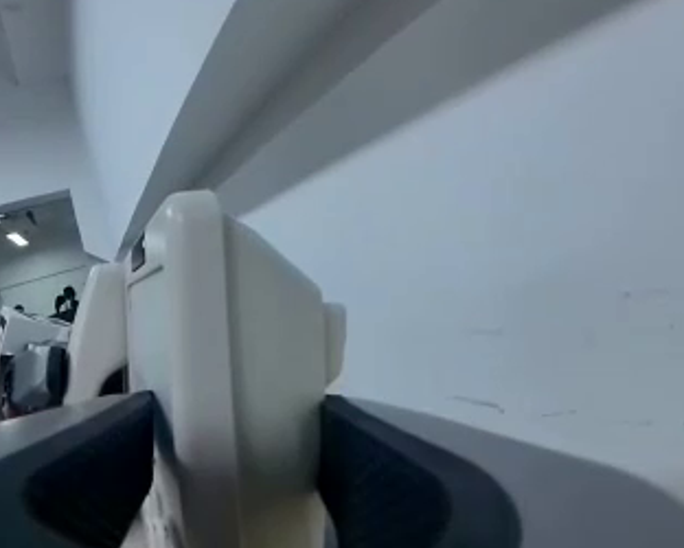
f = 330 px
- How far off is the point at (351, 235) from whoever took this picture? A rough figure will do.
- 503 mm
- Quick one: depth of the point at (332, 51)? A rough figure will do.
- 405 mm
- Does the point at (123, 167) or the point at (235, 196) sit farther from the camera?
- The point at (123, 167)
